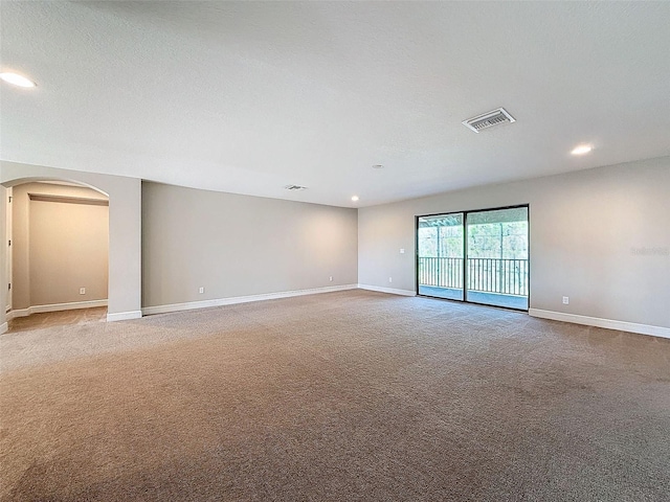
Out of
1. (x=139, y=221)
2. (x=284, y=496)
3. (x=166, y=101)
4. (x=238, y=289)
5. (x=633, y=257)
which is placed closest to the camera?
(x=284, y=496)

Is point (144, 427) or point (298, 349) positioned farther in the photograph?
point (298, 349)

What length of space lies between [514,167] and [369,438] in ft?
15.1

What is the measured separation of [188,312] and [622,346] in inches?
270

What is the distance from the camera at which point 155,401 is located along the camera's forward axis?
239 centimetres

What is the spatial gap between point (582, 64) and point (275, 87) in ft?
7.28

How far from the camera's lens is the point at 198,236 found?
20.5 ft

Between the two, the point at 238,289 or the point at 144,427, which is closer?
the point at 144,427

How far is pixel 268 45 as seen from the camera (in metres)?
1.83

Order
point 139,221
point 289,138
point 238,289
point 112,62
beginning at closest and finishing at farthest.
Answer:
point 112,62 < point 289,138 < point 139,221 < point 238,289

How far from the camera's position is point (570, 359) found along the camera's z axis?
128 inches

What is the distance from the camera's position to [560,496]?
56.9 inches

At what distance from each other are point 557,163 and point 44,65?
594 cm

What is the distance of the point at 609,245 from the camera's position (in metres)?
4.55

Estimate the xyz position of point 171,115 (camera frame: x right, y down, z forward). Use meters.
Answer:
(-1.59, -1.31, 2.80)

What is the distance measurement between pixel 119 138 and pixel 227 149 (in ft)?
3.88

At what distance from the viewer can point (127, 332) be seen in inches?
172

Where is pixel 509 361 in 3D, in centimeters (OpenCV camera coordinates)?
(192, 122, 318)

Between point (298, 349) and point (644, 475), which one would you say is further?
point (298, 349)

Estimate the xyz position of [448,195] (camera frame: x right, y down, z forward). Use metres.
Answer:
(2.67, -1.32, 6.79)

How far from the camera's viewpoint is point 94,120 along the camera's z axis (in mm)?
2910

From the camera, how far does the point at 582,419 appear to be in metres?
2.10

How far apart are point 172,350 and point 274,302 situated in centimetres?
326
